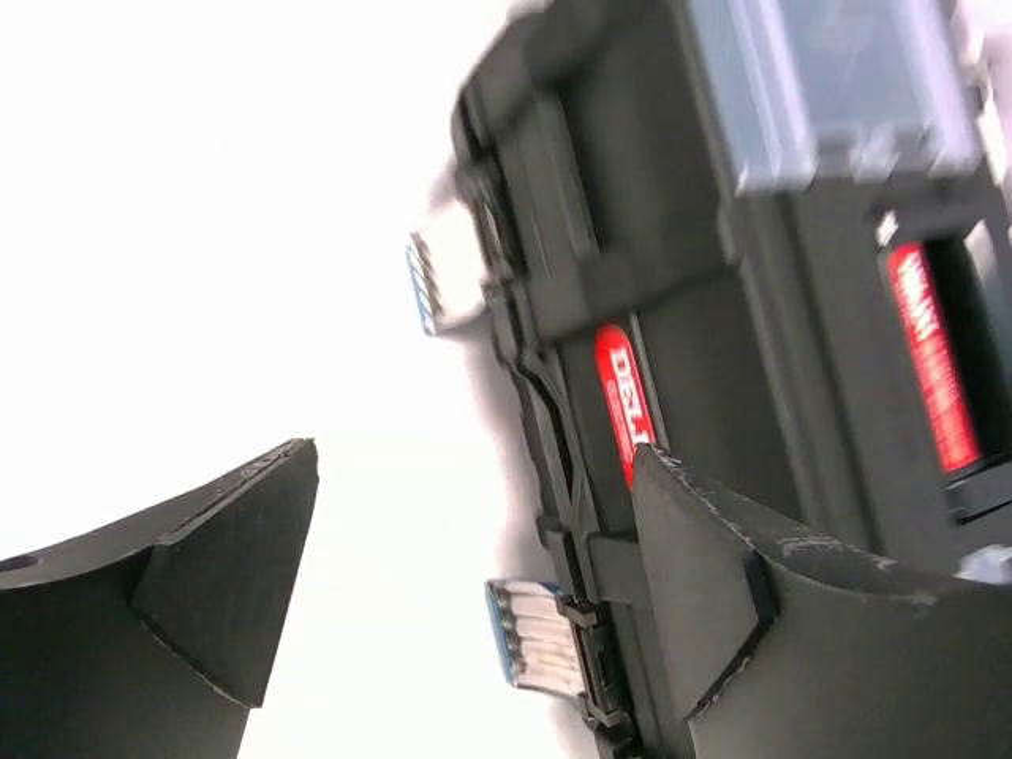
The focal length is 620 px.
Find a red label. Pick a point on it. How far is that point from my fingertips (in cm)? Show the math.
Where the fingertips would meet: at (471, 455), depth ~ 14.9 cm
Red label: at (908, 264), depth ~ 24.8 cm
Ahead = object depth - fingertip depth = 24.8 - 14.9 = 9.9 cm
Right of the fingertips ~ 17.3 cm
Down from the fingertips ~ -6.5 cm
Distance = sqrt(ahead**2 + right**2 + down**2) = sqrt(9.9**2 + 17.3**2 + (-6.5)**2) = 21.0 cm
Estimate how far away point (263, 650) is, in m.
0.117
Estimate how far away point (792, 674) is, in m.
0.068
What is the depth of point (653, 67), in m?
0.229
